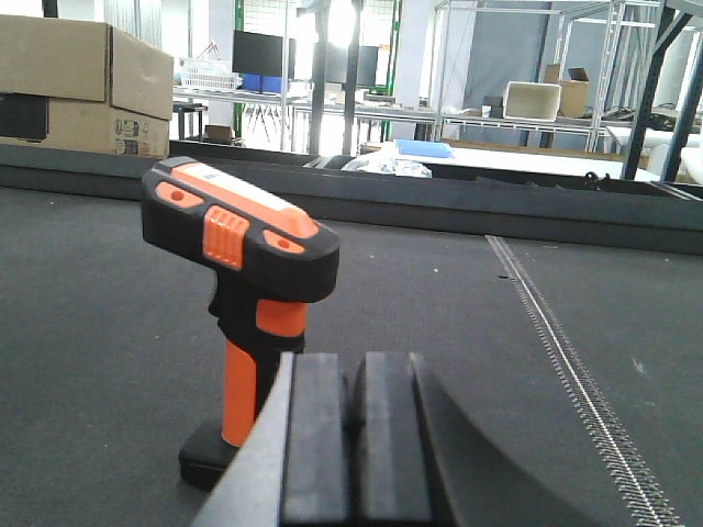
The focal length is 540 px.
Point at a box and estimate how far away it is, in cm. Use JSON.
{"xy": [101, 82], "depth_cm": 94.4}
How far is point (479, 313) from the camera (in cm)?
61.4
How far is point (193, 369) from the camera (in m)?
0.46
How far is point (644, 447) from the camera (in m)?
0.40
